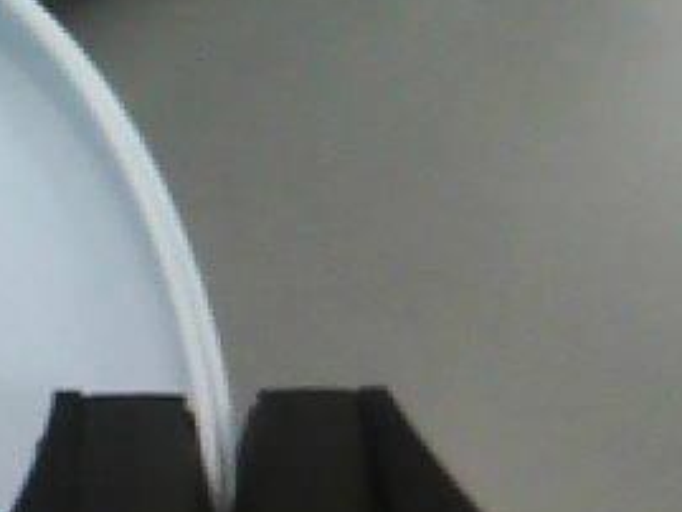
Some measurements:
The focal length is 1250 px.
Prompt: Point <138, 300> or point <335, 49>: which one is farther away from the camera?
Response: point <335, 49>

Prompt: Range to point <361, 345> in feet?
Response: roughly 5.1 feet

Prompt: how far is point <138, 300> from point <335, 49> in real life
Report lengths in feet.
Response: roughly 5.5 feet

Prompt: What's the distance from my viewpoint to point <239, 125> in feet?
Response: roughly 5.4 feet

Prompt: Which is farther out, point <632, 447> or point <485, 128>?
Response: point <485, 128>

